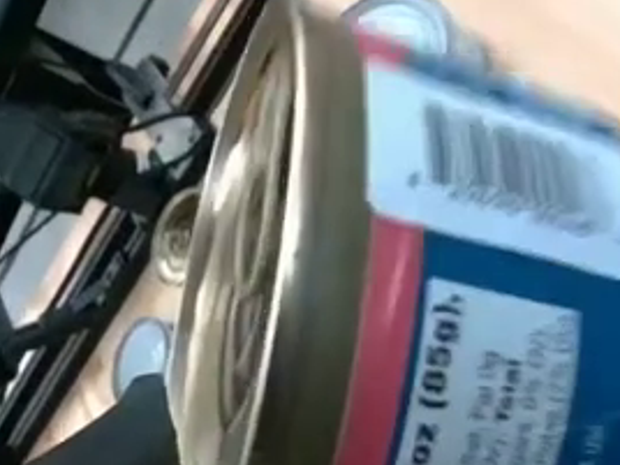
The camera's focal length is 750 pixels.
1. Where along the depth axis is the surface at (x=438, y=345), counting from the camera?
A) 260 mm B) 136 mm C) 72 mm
C) 72 mm
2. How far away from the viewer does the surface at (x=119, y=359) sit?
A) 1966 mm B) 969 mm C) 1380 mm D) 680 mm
D) 680 mm
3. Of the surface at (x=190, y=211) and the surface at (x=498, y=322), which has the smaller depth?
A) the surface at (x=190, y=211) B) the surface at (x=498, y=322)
B) the surface at (x=498, y=322)
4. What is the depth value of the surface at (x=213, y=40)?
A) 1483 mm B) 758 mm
B) 758 mm
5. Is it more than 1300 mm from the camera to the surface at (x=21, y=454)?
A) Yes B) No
B) No
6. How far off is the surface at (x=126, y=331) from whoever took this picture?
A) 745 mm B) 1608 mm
A) 745 mm
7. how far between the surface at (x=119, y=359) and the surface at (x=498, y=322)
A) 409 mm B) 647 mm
B) 647 mm
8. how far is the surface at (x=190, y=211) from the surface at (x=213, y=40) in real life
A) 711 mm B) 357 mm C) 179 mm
C) 179 mm
